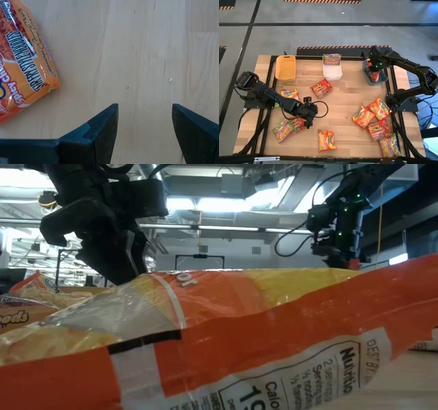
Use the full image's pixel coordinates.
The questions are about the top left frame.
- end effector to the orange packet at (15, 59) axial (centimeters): 5.4
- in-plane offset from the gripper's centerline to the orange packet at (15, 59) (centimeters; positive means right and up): -13.1, 2.7
